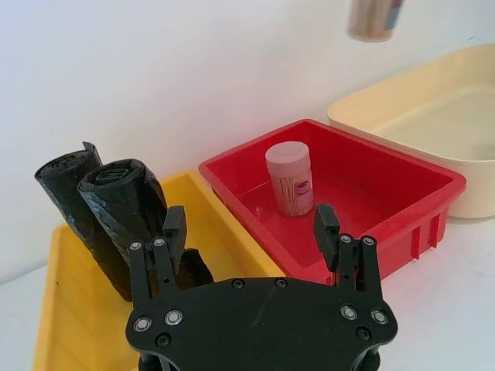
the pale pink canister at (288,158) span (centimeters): 9.1
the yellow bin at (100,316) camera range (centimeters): 31.5
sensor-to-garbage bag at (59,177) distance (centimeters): 24.4
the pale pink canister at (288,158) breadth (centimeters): 4.6
